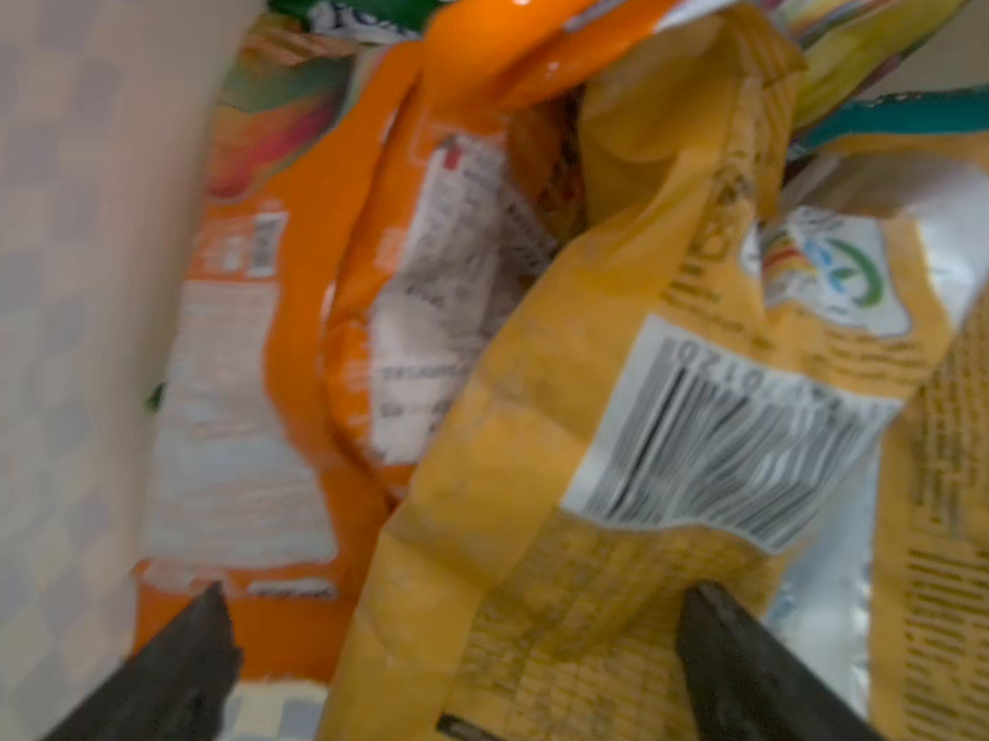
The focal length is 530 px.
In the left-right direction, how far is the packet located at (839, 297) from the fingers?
right: 0.056 metres
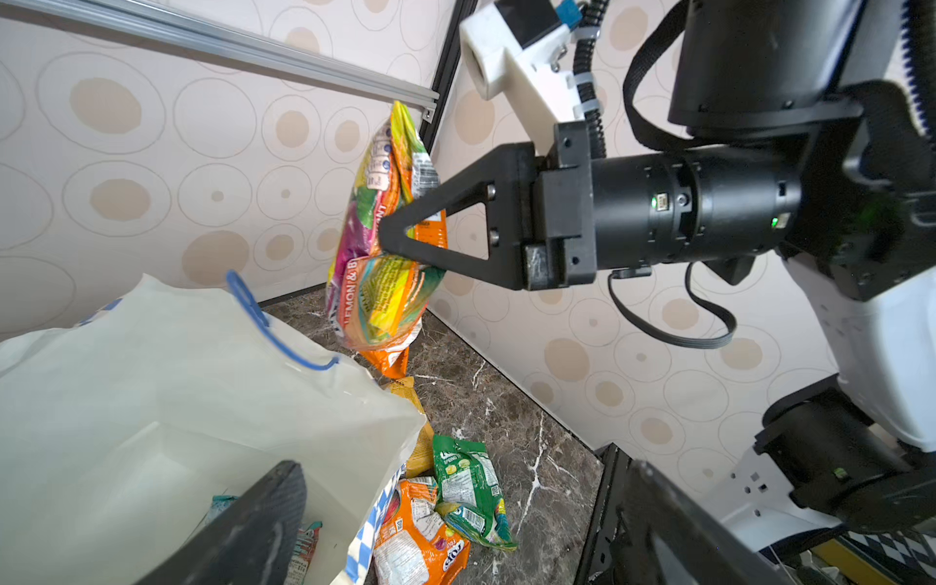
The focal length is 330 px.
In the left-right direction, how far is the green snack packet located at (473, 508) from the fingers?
right: 0.013 metres
